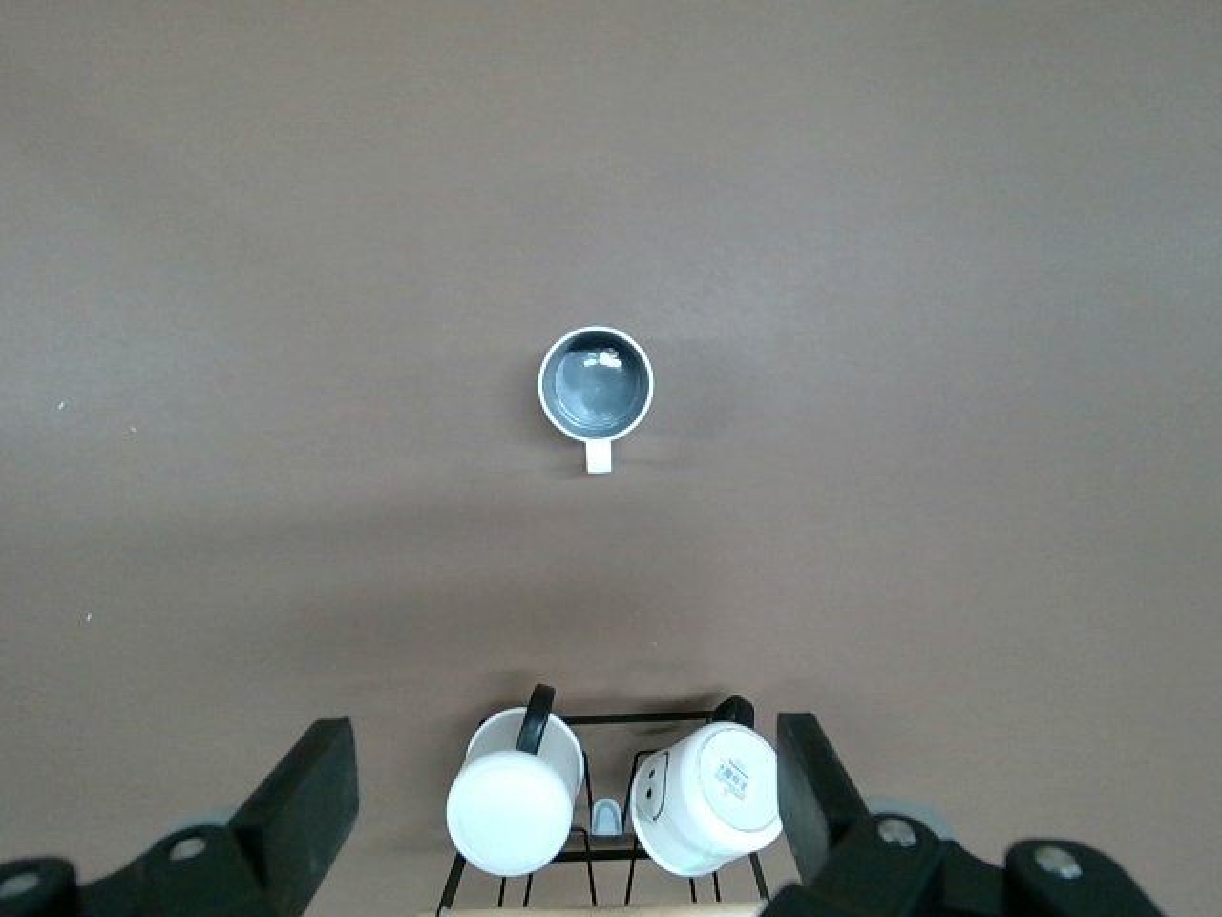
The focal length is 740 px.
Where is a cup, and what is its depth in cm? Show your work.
Location: (596, 373)
Edges: (556, 425), (646, 360)
Span in the image = √((646 - 556)² + (425 - 360)²) = 111 px
Physical span ≈ 8.6 cm
Depth = focal length × physical span / span in the image = 740 × 8.6 / 111 = 57.3 cm
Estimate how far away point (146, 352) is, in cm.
62.4
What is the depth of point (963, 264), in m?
0.610
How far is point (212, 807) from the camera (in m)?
0.669
